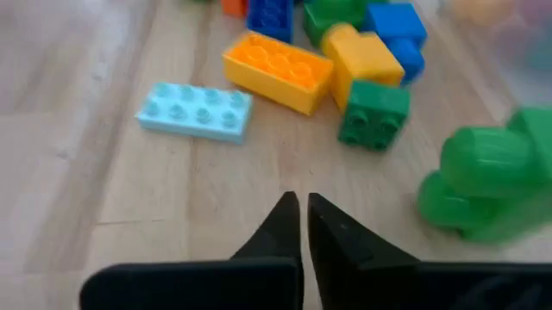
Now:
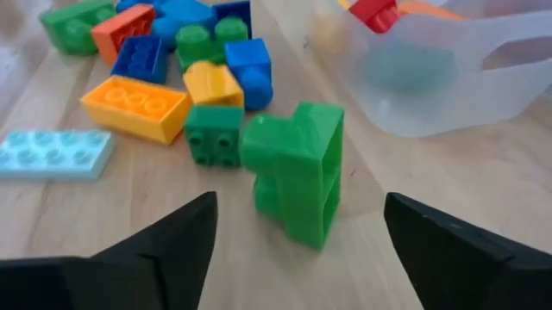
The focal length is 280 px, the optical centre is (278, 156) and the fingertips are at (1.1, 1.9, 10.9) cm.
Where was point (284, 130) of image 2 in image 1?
[534, 153]
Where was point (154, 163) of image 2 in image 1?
[293, 133]
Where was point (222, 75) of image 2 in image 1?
[377, 46]
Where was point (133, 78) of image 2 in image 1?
[271, 37]
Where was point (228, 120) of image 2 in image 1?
[394, 104]
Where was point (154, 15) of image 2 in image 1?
out of view
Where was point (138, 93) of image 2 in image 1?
[280, 55]
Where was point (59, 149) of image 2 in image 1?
[207, 108]
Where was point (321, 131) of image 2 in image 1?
out of view
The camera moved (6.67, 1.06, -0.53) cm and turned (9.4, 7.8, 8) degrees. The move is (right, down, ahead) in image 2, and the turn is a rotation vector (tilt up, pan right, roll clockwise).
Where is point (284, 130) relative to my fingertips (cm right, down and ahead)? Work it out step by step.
Match in image 1: (534, 153)
Lens distortion: small
Without the rotation = (534, 153) rotated by (-9.4, -7.8, -8) degrees = (472, 167)
Disparity in x = 472 - 284 = 188 px
Pixels from centre = 472 - 278 = 194 px
Depth = (focal length * move right - pixels from centre * move ahead) / disparity = (280 * 6.67 - 194 * (-0.53)) / 188 = (1867.6 - (-102.82)) / 188 = 1970.42 / 188 = 10.5 cm
Right of the camera = (x - centre x) * depth / focal length = (284 - 278) * 10.5 / 280 = 0.2 cm
Down from the camera = (y - centre y) * depth / focal length = (130 - 156) * 10.5 / 280 = -1.0 cm
Offset = (right, down, depth) - fingertips = (0.2, -1.0, 10.5) - (1.1, 1.9, 10.9) = (-0.9, -2.9, -0.4) cm
Between the fingers? no
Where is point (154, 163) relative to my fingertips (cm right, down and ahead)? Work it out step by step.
Match in image 1: (293, 133)
Lens distortion: small
Without the rotation = (293, 133) rotated by (-9.4, -7.8, -8) degrees = (255, 180)
Disparity in x = 255 - 154 = 101 px
Pixels from centre = 255 - 278 = -23 px
Depth = (focal length * move right - pixels from centre * move ahead) / disparity = (280 * 6.67 - (-23) * (-0.53)) / 101 = (1867.6 - 12.19) / 101 = 1855.41 / 101 = 18.4 cm
Right of the camera = (x - centre x) * depth / focal length = (154 - 278) * 18.4 / 280 = -8.1 cm
Down from the camera = (y - centre y) * depth / focal length = (163 - 156) * 18.4 / 280 = 0.5 cm
Offset = (right, down, depth) - fingertips = (-8.1, 0.5, 18.4) - (1.1, 1.9, 10.9) = (-9.2, -1.4, 7.5) cm
Between the fingers? no
